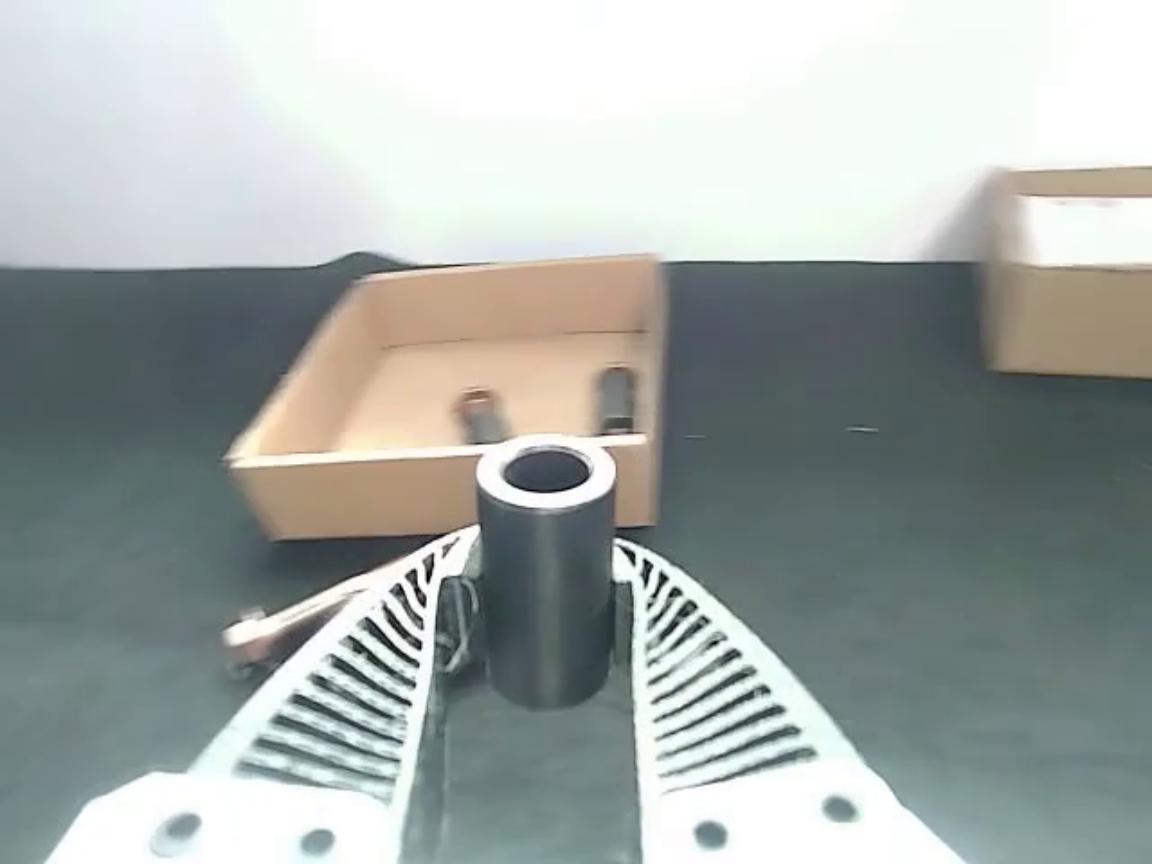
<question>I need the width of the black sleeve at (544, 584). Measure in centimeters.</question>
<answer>It measures about 1.9 cm.</answer>
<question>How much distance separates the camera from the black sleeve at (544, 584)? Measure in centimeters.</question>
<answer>It's roughly 11.6 cm from the lens.</answer>
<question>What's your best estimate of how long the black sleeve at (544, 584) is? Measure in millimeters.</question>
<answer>42 mm, roughly.</answer>
